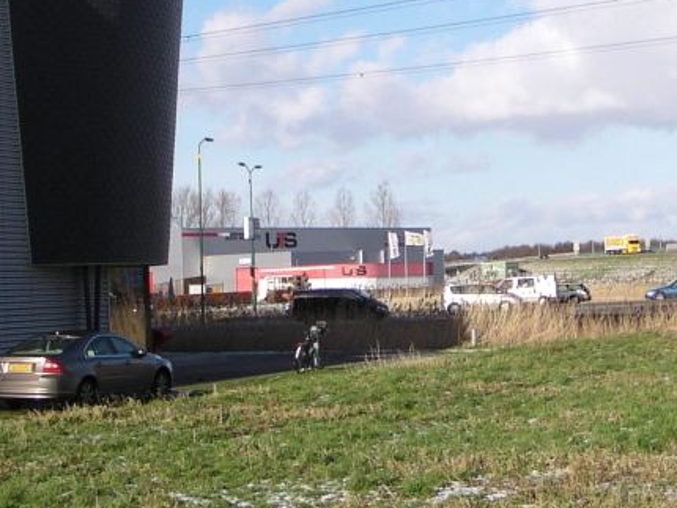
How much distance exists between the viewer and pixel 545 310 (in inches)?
1570

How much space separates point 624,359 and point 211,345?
52.3 ft

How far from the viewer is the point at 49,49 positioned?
108 ft

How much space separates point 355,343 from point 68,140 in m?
10.8

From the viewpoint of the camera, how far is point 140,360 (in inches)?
950

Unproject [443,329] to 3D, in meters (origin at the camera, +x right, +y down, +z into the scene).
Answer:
(3.15, 2.27, 38.90)

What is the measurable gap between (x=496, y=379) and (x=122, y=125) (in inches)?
556

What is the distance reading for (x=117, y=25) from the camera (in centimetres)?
3397

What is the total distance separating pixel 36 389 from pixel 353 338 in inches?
702

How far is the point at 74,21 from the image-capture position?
33111 millimetres

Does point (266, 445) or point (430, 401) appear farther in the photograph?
point (430, 401)

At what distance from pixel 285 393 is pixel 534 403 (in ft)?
16.7

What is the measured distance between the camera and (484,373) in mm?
26539

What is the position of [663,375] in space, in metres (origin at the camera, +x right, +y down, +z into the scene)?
(6.30, 2.34, 25.24)

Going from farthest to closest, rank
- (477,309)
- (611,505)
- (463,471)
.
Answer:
1. (477,309)
2. (463,471)
3. (611,505)

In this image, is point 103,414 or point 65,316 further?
point 65,316

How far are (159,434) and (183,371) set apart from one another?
1423cm

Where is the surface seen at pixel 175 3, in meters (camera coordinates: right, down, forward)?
(-4.74, -7.28, 36.42)

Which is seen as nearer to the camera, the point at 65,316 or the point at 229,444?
the point at 229,444

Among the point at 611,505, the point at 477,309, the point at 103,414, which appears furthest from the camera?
the point at 477,309

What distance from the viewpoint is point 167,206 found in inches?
1496

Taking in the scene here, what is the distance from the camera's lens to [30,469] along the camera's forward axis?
46.9 ft

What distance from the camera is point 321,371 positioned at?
94.8 ft
